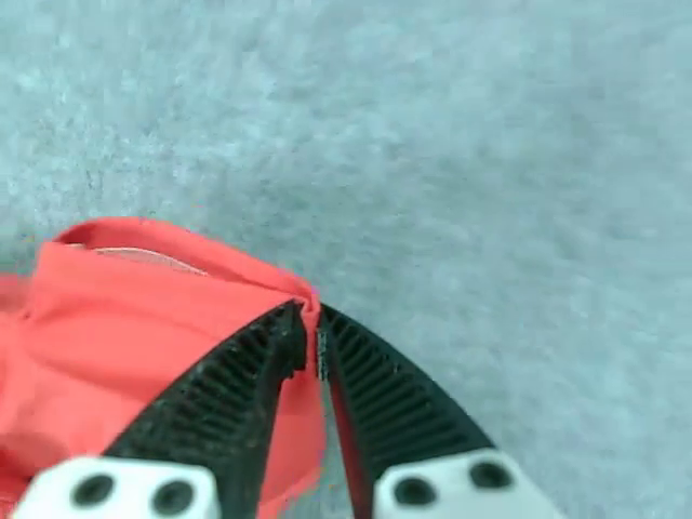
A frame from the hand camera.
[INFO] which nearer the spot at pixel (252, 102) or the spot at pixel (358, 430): The spot at pixel (358, 430).
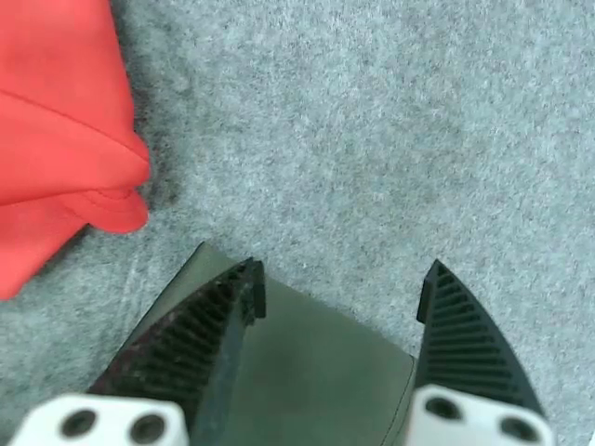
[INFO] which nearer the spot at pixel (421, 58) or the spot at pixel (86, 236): The spot at pixel (86, 236).
